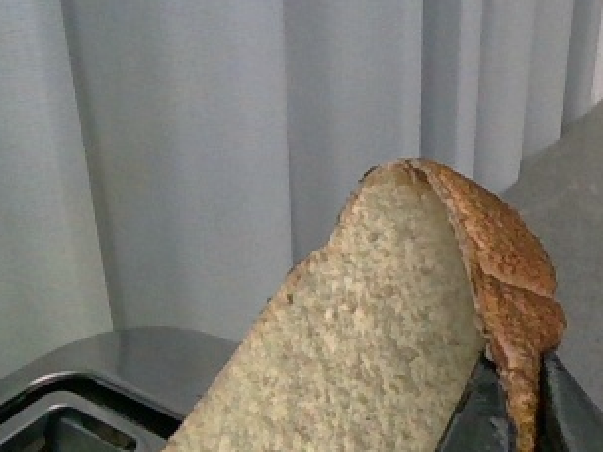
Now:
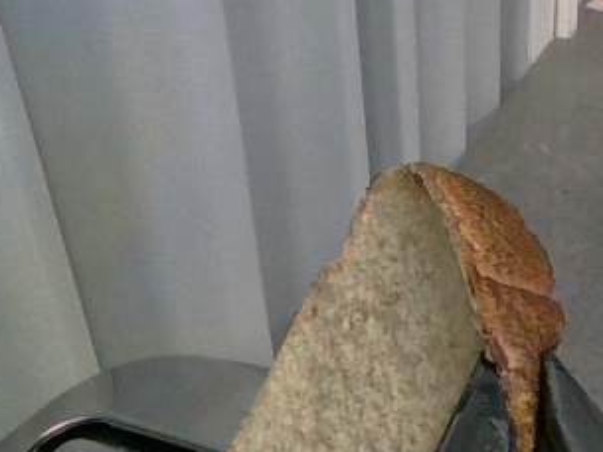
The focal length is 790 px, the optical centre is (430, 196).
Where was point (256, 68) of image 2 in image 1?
[308, 72]
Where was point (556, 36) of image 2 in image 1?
out of view
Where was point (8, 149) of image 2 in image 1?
[50, 113]
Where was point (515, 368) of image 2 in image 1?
on the gripper
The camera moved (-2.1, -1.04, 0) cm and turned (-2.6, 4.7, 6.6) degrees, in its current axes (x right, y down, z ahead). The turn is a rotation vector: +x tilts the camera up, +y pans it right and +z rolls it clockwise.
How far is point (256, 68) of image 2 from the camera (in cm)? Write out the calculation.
Same point in image 1: (308, 72)
Lens distortion: small
With the camera's turn undone = (308, 72) rotated by (2.6, -4.7, -6.6) degrees = (224, 52)
Disparity in x = 224 − 256 = -32 px
Pixels from centre = 224 − 430 = -206 px
Depth = (focal length × move right − pixels from centre × move ahead) / disparity = (790 × (-2.1) − (-206) × 0) / (-32) = (-1659 − 0) / (-32) = -1659 / (-32) = 51.8 cm
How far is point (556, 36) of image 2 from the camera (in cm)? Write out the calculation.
Same point in image 1: out of view, so can't triangulate
Depth by eye ≈ 108.9 cm
